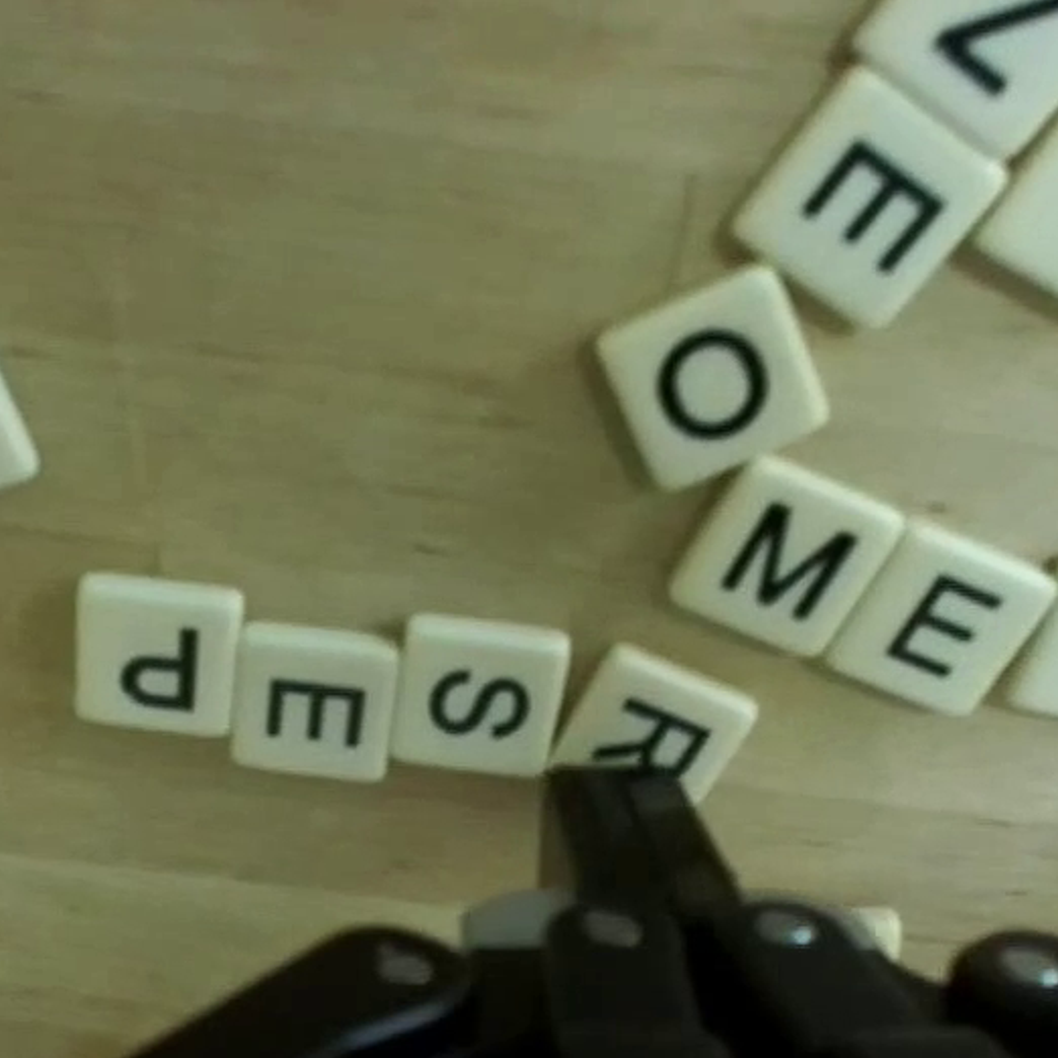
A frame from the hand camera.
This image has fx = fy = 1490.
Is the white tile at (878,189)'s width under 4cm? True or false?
True

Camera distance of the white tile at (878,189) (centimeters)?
14.0cm

